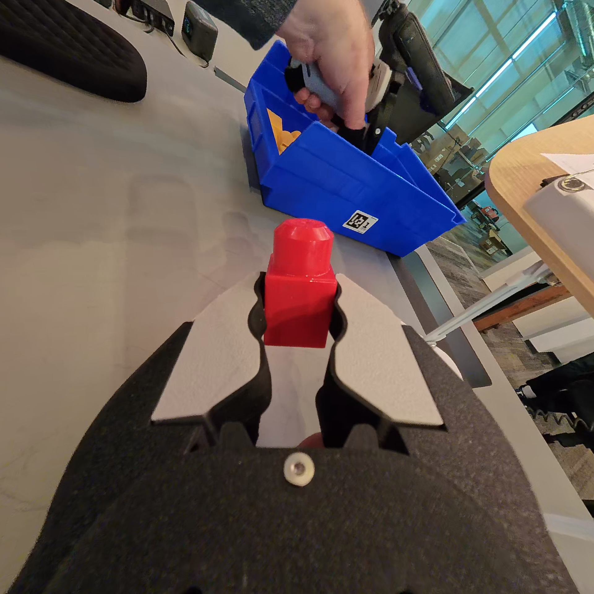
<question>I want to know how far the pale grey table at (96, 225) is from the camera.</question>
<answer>169 mm</answer>
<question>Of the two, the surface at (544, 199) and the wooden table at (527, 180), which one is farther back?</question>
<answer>The wooden table at (527, 180)</answer>
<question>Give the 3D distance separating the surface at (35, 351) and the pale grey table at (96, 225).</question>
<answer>90 mm</answer>
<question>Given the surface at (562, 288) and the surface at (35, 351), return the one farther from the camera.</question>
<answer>The surface at (562, 288)</answer>
